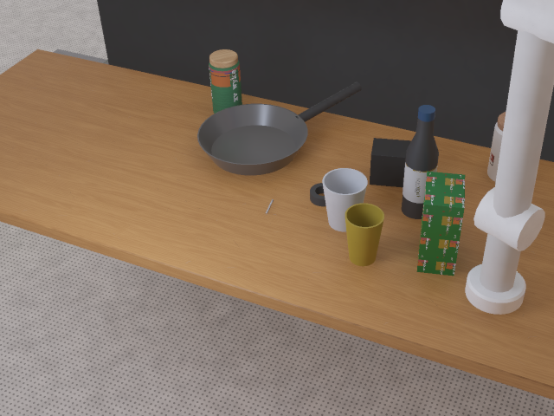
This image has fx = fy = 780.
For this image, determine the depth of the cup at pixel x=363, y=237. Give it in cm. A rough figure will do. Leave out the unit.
137
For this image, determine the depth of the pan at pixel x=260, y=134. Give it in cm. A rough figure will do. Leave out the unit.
176
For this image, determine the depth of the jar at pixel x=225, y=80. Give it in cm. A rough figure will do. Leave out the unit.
176
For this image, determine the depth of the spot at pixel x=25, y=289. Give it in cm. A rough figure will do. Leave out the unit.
274
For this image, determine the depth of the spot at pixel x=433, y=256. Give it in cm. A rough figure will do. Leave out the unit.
138
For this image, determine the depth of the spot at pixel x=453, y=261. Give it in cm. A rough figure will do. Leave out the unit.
137
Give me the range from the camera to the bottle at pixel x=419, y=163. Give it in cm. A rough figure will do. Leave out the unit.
144
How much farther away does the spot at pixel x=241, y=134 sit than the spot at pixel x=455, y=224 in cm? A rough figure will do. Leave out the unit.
44
